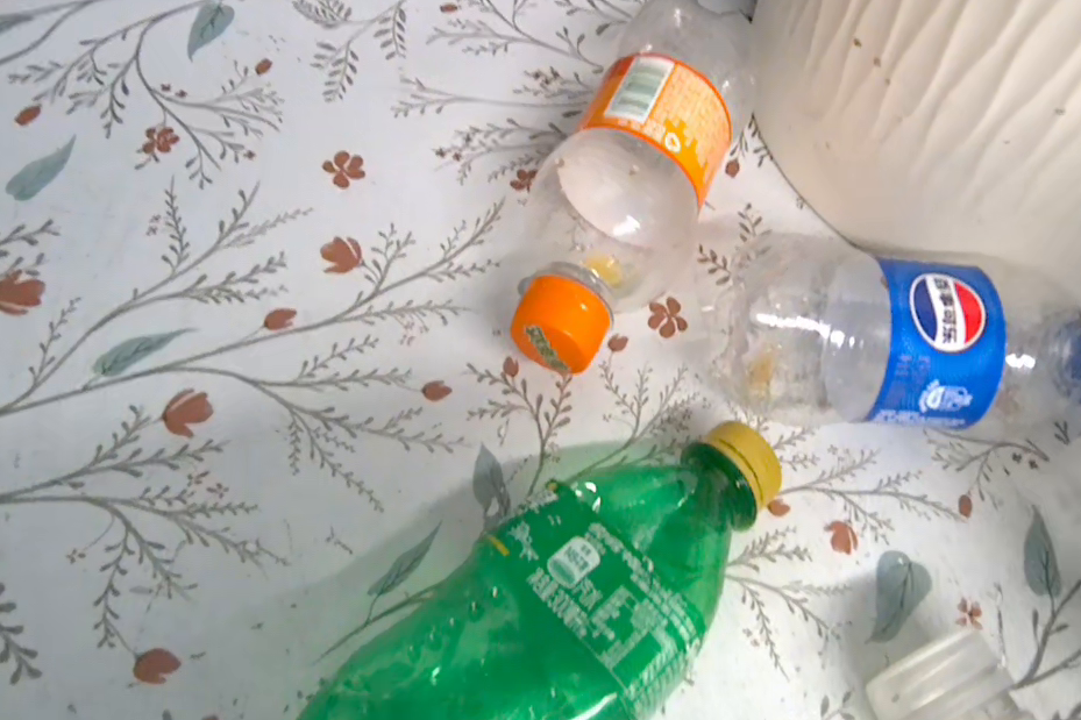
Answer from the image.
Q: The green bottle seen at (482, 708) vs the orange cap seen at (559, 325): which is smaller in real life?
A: The orange cap
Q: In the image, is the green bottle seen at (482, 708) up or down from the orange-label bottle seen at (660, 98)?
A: Down
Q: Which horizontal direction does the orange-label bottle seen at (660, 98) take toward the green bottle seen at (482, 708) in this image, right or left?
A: Left
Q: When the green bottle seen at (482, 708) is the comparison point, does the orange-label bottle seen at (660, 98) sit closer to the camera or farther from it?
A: Farther
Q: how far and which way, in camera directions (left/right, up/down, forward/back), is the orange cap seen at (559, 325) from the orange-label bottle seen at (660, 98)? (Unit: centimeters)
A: Left 3.3 cm; down 7.7 cm; back 3.2 cm
